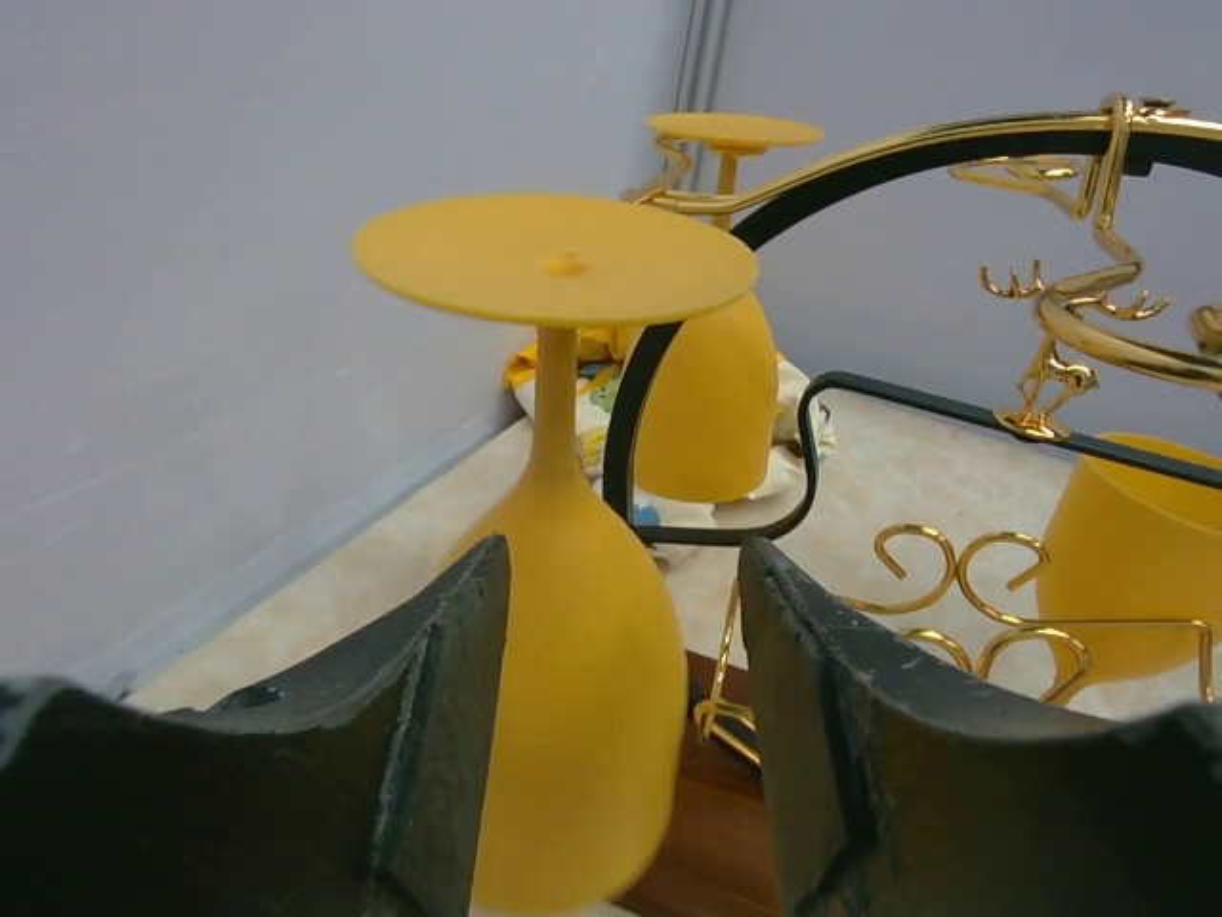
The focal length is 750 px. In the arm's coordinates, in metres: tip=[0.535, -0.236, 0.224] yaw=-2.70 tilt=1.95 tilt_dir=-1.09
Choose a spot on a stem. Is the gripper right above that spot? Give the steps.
Stem: at (554, 463)
Spot straight below the gripper: (609, 695)
Gap right in the image ≈ -0.017 m
Gap up in the image ≈ 0.021 m
Image right, in the arm's axes = (cos(yaw), sin(yaw)) = (cos(-2.70), sin(-2.70)) = (-0.904, -0.427)
Image up, in the arm's axes = (-sin(yaw), cos(yaw)) = (0.427, -0.904)
Move = gap right × image right + gap up × image up = -0.017 × (-0.904, -0.427) + 0.021 × (0.427, -0.904) = (0.024, -0.012) m
Goal = tip + move = (0.535, -0.236) + (0.024, -0.012) = (0.559, -0.248) m
Length of the move = √(0.024² + (-0.012)²) = 0.027 m
Lined up (within 0.02 m)? 0.027 ≥ 0.02, so no
